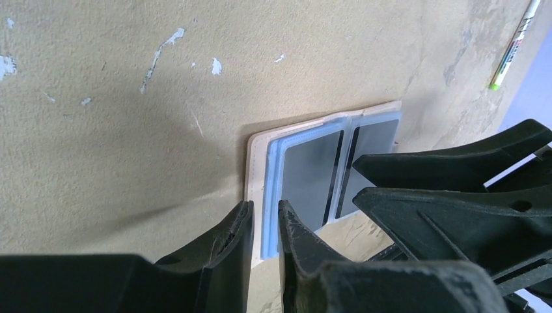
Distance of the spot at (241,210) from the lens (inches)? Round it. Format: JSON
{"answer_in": 5}
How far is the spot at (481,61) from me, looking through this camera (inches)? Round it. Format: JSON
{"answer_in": 13}
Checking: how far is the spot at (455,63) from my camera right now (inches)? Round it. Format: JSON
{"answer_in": 11}
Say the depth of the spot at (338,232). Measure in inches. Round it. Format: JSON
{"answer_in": 11}
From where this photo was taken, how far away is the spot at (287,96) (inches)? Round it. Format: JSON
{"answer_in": 6}
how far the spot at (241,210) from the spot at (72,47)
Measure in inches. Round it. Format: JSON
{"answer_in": 3}
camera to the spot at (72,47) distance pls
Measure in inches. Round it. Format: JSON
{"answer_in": 4}
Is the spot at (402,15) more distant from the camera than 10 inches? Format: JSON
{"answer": false}
